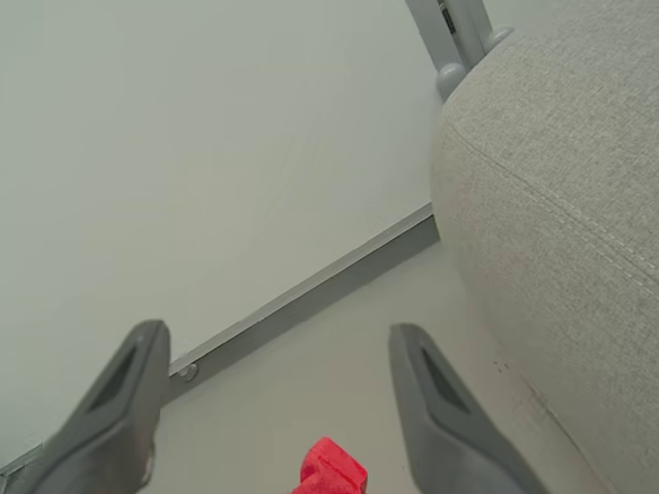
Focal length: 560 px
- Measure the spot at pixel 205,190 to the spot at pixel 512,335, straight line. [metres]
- Somewhere around 0.470 m.
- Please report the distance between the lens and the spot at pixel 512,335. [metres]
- 0.396 m or so.
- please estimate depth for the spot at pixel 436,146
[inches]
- It's about 18.3 in away.
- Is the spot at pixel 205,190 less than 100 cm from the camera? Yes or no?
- Yes.
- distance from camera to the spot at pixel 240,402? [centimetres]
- Roughly 82.8 cm from the viewpoint.
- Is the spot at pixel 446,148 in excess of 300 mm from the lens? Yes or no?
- Yes.
